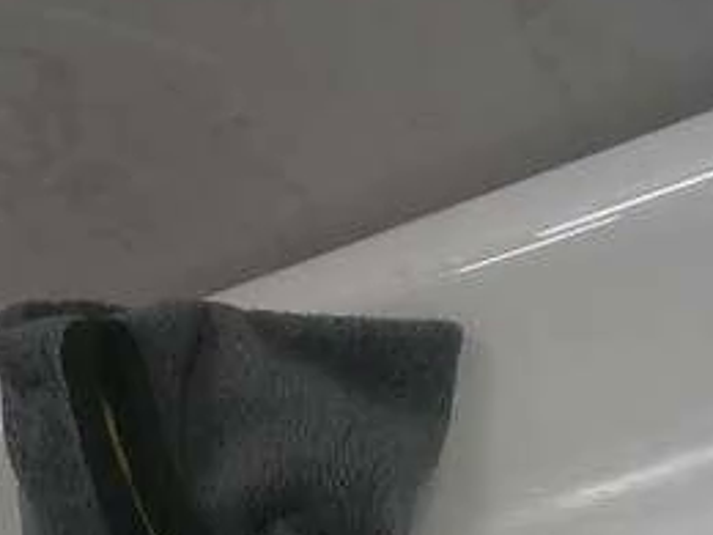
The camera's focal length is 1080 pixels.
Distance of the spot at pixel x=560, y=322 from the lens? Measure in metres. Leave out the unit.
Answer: 0.245
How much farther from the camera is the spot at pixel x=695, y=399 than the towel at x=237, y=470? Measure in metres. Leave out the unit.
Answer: 0.041
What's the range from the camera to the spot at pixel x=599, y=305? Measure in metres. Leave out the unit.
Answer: 0.245
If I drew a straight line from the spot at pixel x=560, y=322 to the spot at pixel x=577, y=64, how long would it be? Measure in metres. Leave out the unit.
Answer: 0.056
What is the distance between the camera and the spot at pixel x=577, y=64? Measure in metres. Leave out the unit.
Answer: 0.251
